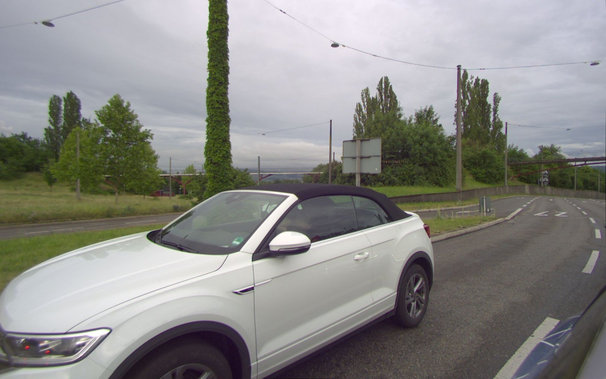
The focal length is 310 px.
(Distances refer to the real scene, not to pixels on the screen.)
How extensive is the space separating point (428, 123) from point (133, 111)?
31.3 meters

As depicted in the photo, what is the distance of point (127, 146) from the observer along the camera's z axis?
29.3 meters

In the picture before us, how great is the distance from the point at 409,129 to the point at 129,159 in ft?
97.6

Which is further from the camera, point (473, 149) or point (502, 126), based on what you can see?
point (502, 126)

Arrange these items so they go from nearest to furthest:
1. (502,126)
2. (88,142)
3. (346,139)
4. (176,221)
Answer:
(176,221)
(346,139)
(88,142)
(502,126)

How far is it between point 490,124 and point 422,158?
184 feet

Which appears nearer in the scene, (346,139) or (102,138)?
(346,139)

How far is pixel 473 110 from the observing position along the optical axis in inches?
2638

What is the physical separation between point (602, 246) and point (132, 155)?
31995 millimetres

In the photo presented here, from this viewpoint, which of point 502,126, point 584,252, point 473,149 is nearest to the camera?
point 584,252

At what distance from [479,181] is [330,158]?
2150cm

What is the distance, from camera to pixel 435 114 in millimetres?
37931

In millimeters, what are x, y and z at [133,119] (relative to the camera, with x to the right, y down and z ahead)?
(-15811, -6056, 29844)

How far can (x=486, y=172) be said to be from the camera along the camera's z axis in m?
45.6

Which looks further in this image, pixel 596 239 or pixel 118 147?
pixel 118 147

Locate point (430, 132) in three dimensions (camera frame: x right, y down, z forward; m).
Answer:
(13.81, -5.41, 32.74)

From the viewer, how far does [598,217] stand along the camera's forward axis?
15.9 meters

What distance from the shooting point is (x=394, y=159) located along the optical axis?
34.0 meters

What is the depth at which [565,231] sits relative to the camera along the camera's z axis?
11158 millimetres

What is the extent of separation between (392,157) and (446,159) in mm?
5758

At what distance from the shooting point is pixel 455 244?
8.42 m

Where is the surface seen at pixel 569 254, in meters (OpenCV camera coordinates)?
(6.07, 1.49, 7.03)

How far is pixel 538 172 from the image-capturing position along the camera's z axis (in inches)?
2924
